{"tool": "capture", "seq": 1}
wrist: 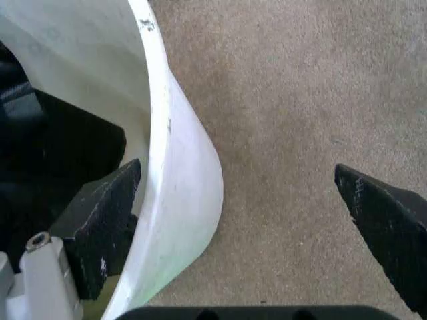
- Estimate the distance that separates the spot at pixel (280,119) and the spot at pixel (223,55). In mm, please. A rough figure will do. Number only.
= 145
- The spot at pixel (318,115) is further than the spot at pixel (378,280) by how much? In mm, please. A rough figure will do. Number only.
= 57
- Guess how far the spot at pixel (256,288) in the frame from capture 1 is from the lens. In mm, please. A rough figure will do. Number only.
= 333
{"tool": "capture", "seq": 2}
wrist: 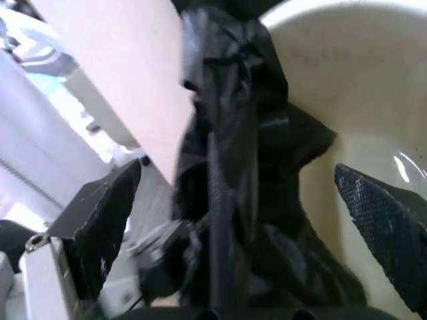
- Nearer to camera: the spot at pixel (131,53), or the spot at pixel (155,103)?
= spot at pixel (131,53)
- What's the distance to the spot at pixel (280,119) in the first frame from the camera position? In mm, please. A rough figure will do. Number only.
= 362
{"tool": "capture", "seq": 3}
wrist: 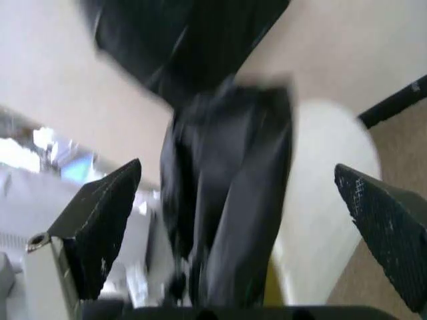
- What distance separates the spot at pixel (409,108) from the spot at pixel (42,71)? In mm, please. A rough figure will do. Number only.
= 908
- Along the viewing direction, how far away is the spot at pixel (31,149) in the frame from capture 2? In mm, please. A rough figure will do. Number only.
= 999
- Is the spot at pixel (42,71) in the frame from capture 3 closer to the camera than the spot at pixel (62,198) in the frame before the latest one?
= Yes
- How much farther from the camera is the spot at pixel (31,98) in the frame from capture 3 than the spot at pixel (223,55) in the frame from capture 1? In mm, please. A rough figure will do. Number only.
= 171
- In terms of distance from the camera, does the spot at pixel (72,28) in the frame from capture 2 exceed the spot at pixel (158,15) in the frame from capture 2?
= Yes
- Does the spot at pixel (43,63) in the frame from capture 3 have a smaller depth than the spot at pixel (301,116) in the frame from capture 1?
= No
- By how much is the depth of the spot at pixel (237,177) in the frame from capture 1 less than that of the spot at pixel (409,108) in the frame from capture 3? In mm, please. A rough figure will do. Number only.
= 162
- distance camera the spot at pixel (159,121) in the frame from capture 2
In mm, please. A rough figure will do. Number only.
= 652
